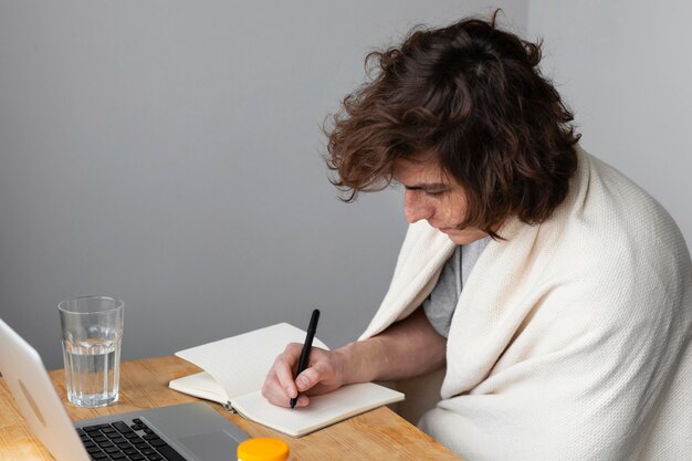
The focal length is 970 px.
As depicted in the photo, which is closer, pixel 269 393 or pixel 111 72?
pixel 269 393

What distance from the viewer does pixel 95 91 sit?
2771 millimetres

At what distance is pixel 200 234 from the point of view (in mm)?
3021

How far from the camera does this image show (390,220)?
3344 millimetres

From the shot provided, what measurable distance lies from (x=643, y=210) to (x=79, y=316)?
855mm

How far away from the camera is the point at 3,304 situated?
2.76 m

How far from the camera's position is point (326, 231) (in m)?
3.23

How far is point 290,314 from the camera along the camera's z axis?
10.6 feet

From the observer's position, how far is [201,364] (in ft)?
4.91

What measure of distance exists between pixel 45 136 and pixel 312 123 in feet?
2.77

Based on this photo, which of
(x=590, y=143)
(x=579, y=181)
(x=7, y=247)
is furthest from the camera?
(x=590, y=143)

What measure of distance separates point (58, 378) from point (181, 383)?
0.20 meters

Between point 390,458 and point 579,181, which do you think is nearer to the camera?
point 390,458

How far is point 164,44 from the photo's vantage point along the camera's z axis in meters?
2.84

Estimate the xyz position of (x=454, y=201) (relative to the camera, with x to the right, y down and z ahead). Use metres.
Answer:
(0.16, -0.04, 1.44)

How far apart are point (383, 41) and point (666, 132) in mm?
955

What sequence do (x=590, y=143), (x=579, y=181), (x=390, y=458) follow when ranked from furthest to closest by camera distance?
1. (x=590, y=143)
2. (x=579, y=181)
3. (x=390, y=458)

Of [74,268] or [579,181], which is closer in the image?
[579,181]

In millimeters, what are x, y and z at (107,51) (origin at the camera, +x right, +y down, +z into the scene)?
(-679, -510, 2764)

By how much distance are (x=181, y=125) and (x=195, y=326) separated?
635 mm

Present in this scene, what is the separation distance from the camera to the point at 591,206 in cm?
148

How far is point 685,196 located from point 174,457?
7.04ft

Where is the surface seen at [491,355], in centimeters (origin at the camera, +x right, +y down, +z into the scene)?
(23, 20, 155)
